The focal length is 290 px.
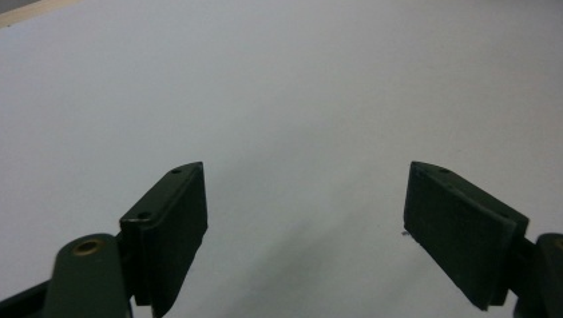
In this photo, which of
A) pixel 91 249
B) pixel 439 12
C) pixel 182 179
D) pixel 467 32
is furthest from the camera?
pixel 439 12

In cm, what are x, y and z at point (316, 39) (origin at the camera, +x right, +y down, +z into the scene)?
(3.0, -10.2, 24.7)

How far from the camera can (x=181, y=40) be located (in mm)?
257

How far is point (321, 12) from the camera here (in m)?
0.271

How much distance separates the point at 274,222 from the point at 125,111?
5.50 inches

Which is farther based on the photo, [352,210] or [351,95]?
[351,95]

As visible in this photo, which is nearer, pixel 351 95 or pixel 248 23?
pixel 351 95

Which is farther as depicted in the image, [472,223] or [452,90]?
[452,90]

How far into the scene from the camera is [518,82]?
0.666 feet

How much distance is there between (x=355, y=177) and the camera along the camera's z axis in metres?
0.165

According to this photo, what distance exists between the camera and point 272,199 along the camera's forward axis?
0.525ft

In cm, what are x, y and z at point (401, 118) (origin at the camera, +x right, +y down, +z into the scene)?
(7.9, -2.7, 18.9)

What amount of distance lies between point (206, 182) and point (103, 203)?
5.9cm

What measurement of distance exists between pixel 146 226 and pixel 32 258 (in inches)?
5.20

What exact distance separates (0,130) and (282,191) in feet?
0.673

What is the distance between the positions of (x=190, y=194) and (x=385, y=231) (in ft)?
0.339

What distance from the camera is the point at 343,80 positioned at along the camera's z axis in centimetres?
21.4

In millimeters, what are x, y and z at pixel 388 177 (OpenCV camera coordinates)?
(61, 10, 164)

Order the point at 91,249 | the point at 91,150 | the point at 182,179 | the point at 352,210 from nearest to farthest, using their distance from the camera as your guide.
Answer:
the point at 91,249
the point at 182,179
the point at 352,210
the point at 91,150

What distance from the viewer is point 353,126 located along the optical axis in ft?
0.616

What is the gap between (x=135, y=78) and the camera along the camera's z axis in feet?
0.753

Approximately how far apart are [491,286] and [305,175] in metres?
0.109

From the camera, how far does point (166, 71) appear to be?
23.2 centimetres
